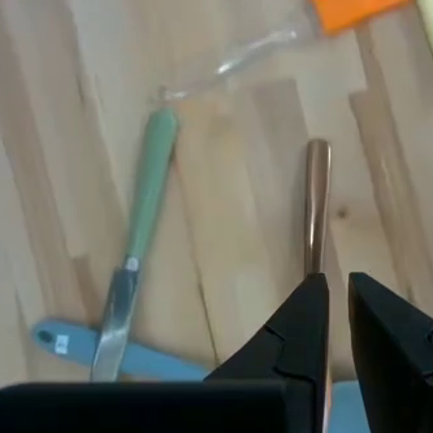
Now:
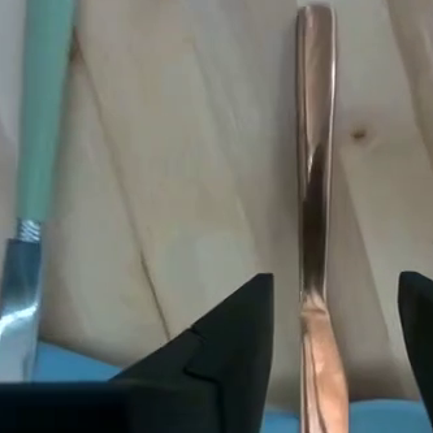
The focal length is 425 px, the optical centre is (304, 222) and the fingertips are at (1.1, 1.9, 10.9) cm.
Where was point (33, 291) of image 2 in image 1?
[128, 304]
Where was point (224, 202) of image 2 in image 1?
[256, 250]
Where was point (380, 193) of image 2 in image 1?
[354, 248]
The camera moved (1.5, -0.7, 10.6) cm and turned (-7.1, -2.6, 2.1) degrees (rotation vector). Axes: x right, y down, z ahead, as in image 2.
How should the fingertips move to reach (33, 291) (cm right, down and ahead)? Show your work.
Same point in image 1: (128, 304)
Lens distortion: small
With the camera's turn undone = (128, 304) rotated by (7.1, 2.6, -2.1) degrees = (155, 255)
Shift in x = 155 − 33 = 122 px
Pixels from centre = 155 − 304 = -149 px
Depth = (focal length × move right − pixels from centre × move ahead) / shift = (425 × 1.5 − (-149) × 10.6) / 122 = (637.5 − (-1579.4)) / 122 = 2216.9 / 122 = 18.2 cm
Right of the camera ≈ -11.8 cm
Down from the camera ≈ 3.0 cm
Offset = (right, down, depth) − fingertips = (-11.8, 3.0, 18.2) − (1.1, 1.9, 10.9) = (-12.9, 1.1, 7.3) cm
Between the fingers? no
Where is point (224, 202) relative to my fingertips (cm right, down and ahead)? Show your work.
Same point in image 1: (256, 250)
Lens distortion: small
With the camera's turn undone = (256, 250) rotated by (7.1, 2.6, -2.1) degrees = (276, 199)
Shift in x = 276 − 224 = 52 px
Pixels from centre = 276 − 304 = -28 px
Depth = (focal length × move right − pixels from centre × move ahead) / shift = (425 × 1.5 − (-28) × 10.6) / 52 = (637.5 − (-296.8)) / 52 = 934.3 / 52 = 18.0 cm
Right of the camera = (x − centre x) × depth / focal length = (224 − 304) × 18.0 / 425 = -3.4 cm
Down from the camera = (y − centre y) × depth / focal length = (202 − 222) × 18.0 / 425 = -0.8 cm
Offset = (right, down, depth) − fingertips = (-3.4, -0.8, 18.0) − (1.1, 1.9, 10.9) = (-4.5, -2.7, 7.1) cm
Between the fingers? no
